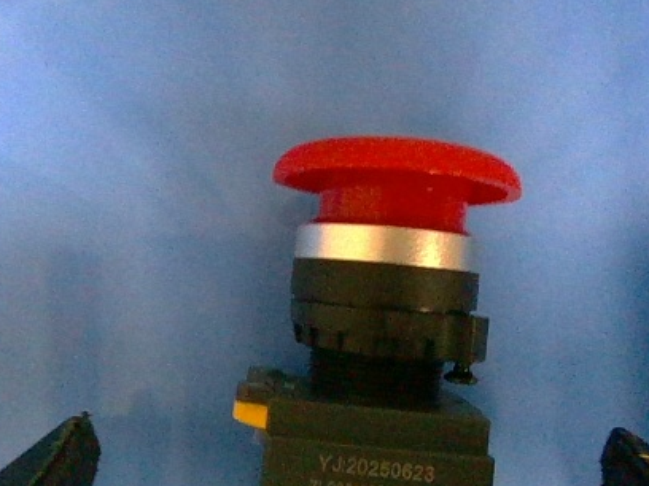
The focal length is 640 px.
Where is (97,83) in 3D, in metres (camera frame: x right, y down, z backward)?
(-0.045, -0.032, -0.125)

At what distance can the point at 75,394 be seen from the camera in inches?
4.55

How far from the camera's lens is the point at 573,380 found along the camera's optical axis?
12.1 cm

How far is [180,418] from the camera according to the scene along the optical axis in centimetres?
11.6

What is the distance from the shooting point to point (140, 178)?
0.123 metres

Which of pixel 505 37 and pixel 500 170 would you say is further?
pixel 505 37

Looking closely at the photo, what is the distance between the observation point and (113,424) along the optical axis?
0.377 ft

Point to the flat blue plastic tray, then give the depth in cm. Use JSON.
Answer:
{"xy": [10, 138], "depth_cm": 12.3}

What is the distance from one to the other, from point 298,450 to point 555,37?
0.318 feet

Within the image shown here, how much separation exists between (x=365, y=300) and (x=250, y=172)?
47 mm

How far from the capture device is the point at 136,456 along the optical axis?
0.114 meters

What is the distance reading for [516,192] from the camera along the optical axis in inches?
3.71

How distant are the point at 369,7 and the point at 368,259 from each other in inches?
2.60

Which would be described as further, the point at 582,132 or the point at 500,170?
the point at 582,132

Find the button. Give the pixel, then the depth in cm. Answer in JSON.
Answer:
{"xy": [385, 407], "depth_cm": 8.5}

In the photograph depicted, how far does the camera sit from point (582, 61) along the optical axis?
0.131m

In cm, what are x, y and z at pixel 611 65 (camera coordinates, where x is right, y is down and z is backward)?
(5.6, -3.5, -13.1)

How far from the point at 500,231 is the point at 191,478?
0.075 metres
